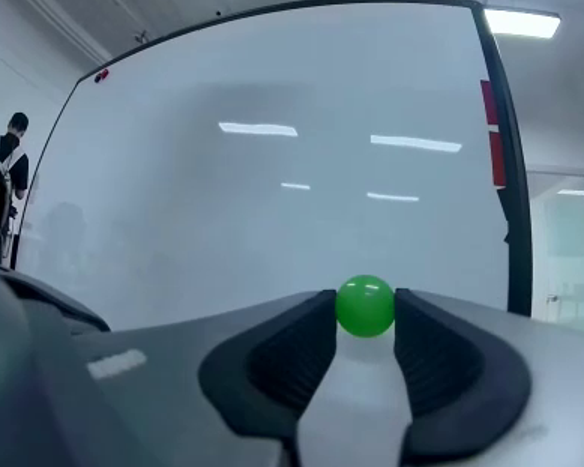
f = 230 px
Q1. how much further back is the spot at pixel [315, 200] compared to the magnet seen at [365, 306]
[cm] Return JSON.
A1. {"answer_cm": 7.5}

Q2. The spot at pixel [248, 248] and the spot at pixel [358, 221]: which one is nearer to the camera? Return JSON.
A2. {"answer": "spot at pixel [358, 221]"}

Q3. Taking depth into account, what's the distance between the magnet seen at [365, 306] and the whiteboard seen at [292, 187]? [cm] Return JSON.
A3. {"answer_cm": 12.0}

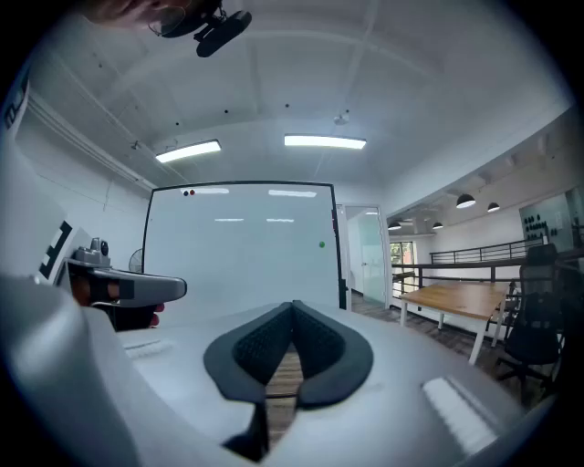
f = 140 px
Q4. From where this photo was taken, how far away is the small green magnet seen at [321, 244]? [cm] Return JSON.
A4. {"answer_cm": 72.7}

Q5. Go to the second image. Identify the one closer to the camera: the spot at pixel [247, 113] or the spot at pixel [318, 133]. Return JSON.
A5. {"answer": "spot at pixel [247, 113]"}

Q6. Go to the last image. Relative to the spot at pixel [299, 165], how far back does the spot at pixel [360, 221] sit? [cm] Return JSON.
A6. {"answer_cm": 45.4}

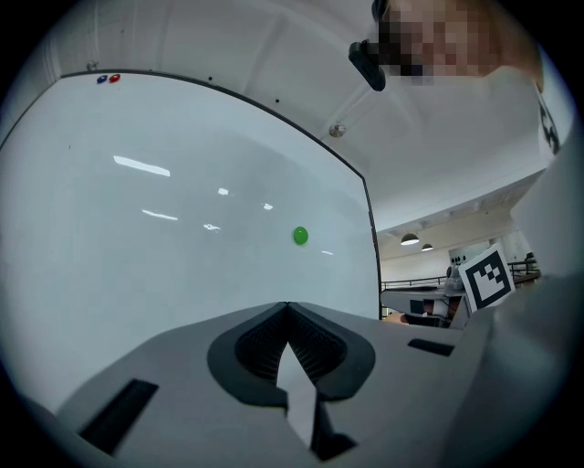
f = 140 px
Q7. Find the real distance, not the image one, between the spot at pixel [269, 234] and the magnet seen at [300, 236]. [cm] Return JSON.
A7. {"answer_cm": 5.8}

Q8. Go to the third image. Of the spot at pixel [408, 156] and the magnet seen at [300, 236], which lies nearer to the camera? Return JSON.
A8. {"answer": "magnet seen at [300, 236]"}

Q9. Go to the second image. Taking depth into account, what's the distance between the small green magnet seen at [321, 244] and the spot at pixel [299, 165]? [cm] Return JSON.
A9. {"answer_cm": 266.3}

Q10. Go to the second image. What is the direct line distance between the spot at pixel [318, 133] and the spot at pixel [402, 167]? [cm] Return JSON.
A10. {"answer_cm": 183.0}

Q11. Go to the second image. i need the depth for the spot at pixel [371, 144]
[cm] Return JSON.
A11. {"answer_cm": 228.9}

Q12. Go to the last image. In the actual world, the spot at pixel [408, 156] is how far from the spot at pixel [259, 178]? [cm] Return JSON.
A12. {"answer_cm": 314.9}

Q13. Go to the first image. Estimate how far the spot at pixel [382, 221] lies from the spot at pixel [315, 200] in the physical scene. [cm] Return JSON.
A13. {"answer_cm": 5.7}

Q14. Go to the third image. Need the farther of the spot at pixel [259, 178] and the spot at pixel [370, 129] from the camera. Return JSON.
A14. {"answer": "spot at pixel [370, 129]"}

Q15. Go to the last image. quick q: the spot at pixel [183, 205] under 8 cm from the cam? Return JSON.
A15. {"answer": false}

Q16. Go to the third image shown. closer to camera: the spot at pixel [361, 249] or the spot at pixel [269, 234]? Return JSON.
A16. {"answer": "spot at pixel [269, 234]"}

